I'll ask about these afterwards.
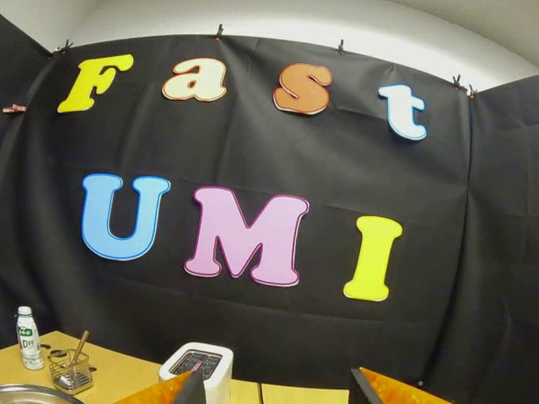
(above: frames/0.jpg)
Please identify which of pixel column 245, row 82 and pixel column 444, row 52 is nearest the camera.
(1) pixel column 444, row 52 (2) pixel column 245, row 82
2
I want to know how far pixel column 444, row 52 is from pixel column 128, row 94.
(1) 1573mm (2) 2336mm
1
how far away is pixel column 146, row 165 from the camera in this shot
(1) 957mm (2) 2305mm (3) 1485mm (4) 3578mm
1
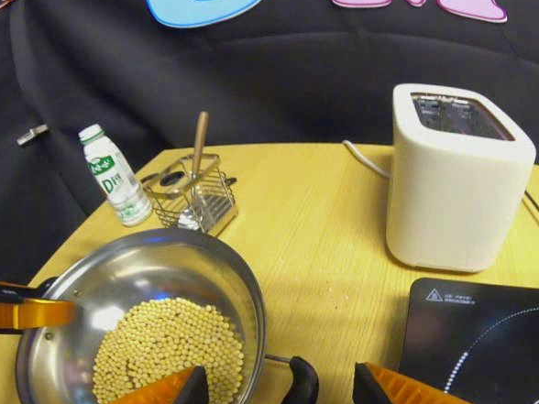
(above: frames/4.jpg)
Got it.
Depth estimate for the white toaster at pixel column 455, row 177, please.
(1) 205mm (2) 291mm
1
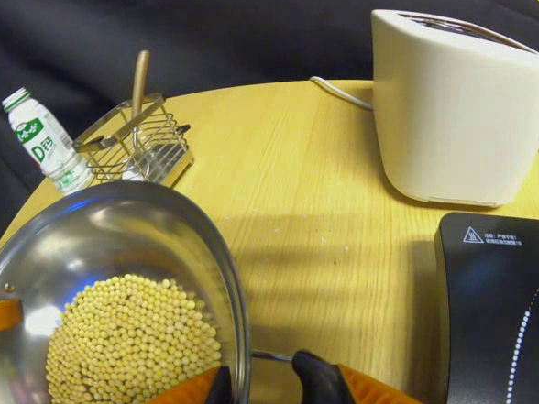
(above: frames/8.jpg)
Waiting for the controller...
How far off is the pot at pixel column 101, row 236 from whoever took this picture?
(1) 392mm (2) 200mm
2
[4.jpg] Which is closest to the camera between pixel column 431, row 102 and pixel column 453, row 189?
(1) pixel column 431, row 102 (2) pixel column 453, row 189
2
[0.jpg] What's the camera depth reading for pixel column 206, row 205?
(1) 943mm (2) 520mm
1
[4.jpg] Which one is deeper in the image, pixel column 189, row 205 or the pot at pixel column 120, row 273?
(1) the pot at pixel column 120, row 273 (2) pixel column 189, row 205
2
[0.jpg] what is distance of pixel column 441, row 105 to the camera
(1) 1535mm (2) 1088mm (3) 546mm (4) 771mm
2
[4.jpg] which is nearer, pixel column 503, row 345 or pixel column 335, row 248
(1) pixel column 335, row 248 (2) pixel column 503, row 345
2
